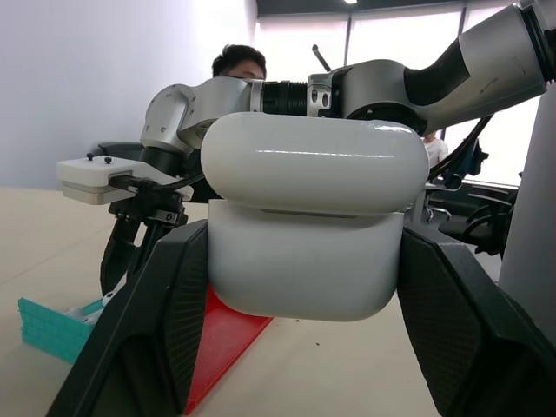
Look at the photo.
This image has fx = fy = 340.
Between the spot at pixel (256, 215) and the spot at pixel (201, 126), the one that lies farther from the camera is the spot at pixel (201, 126).
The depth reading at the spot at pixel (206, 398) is 8.9 inches.
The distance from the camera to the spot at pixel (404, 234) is 3.5 inches.
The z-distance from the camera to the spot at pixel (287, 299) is 3.4 inches.
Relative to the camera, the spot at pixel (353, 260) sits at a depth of 3.3 inches.
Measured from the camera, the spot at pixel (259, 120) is 3.2 inches away.
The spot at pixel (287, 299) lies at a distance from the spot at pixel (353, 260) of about 0.8 inches.
